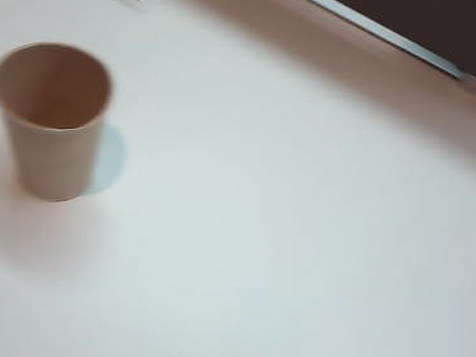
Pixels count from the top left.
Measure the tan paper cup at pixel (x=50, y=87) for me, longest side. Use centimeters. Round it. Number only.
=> 10
